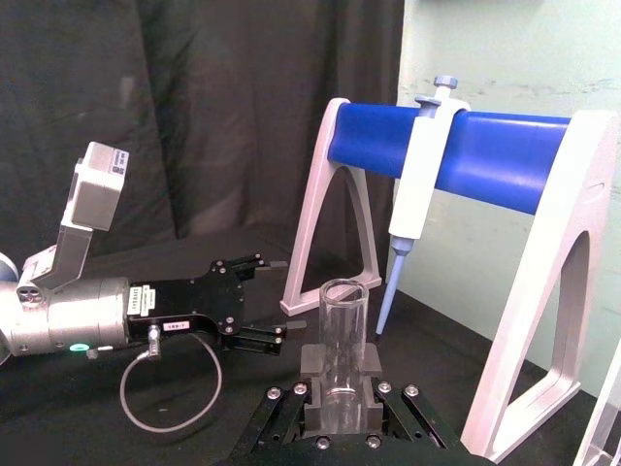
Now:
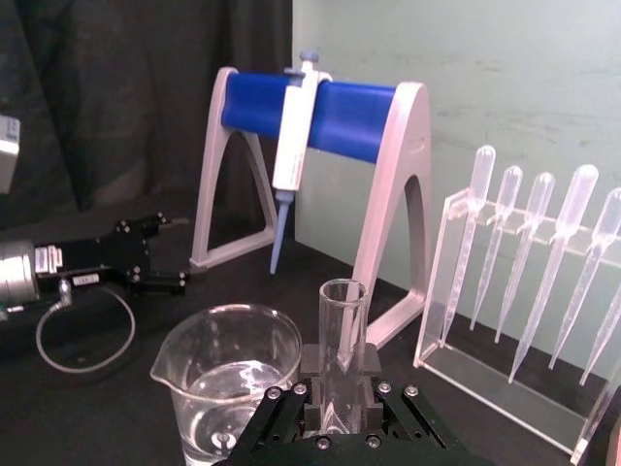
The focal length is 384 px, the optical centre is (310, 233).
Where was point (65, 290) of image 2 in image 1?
[154, 338]
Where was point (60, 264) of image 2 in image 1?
[152, 307]
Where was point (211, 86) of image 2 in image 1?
[316, 118]
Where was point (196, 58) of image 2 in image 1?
[300, 91]
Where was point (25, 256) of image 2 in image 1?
[120, 295]
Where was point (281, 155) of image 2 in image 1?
[403, 197]
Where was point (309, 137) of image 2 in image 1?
[437, 177]
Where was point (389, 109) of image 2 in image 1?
[559, 145]
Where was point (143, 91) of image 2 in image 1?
[246, 123]
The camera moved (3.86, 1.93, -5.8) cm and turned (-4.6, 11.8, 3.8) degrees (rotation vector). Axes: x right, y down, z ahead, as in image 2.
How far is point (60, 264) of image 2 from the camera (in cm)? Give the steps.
In image 1: (152, 307)
Lens distortion: small
Without the rotation = (152, 307) rotated by (4.6, -11.8, -3.8) degrees = (58, 296)
Shift in y = 296 - 264 = 32 px
Pixels from centre = 296 - 233 = 63 px
Depth = (focal length * move down - pixels from centre * move ahead) / shift = (384 * 1.93 - 63 * (-5.8)) / 32 = (741.12 - (-365.4)) / 32 = 1106.52 / 32 = 34.6 cm
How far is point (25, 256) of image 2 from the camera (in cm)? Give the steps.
In image 1: (120, 295)
Lens distortion: small
Without the rotation = (120, 295) rotated by (4.6, -11.8, -3.8) degrees = (16, 287)
Shift in y = 287 - 256 = 31 px
Pixels from centre = 287 - 233 = 54 px
Depth = (focal length * move down - pixels from centre * move ahead) / shift = (384 * 1.93 - 54 * (-5.8)) / 31 = (741.12 - (-313.2)) / 31 = 1054.32 / 31 = 34.0 cm
